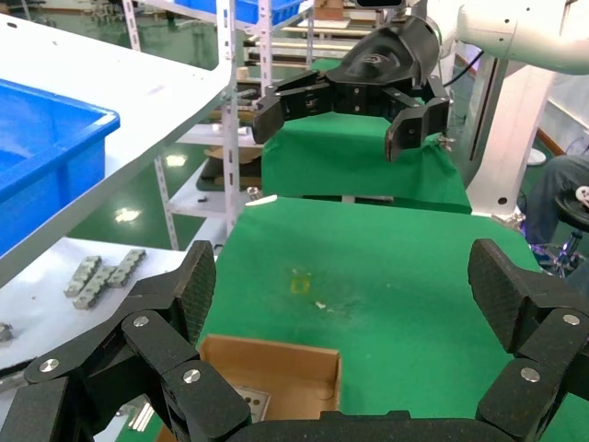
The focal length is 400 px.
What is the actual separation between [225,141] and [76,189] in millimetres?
451

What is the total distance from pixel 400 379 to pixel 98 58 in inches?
28.71

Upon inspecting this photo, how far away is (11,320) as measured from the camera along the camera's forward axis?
75.9cm

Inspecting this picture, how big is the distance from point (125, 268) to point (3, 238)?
601 millimetres

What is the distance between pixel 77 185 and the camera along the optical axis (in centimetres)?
35.8

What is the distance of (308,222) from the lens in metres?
0.841

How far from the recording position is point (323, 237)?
0.801m

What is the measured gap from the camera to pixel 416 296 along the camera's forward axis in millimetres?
662

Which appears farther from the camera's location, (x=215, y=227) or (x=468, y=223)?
(x=215, y=227)

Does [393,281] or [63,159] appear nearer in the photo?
[63,159]

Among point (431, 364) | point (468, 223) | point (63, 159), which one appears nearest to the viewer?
point (63, 159)

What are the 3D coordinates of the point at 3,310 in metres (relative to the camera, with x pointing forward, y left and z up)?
(0.783, 0.556, -0.172)

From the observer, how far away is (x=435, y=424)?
71 millimetres

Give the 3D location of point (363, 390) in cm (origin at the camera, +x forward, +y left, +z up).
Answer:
(51.6, -9.1, -22.2)

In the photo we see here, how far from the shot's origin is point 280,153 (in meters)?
1.388

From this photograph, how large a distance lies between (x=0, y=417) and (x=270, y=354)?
0.431 metres

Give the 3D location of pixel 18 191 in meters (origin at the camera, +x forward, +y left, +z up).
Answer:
(0.284, 0.191, 0.021)

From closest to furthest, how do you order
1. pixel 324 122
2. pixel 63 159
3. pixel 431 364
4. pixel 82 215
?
pixel 63 159 → pixel 82 215 → pixel 431 364 → pixel 324 122

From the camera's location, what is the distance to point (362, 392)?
0.515 meters

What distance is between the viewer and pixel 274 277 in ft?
2.287

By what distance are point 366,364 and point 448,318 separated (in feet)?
0.551

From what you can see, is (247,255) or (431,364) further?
(247,255)

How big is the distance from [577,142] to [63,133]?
3.431 meters
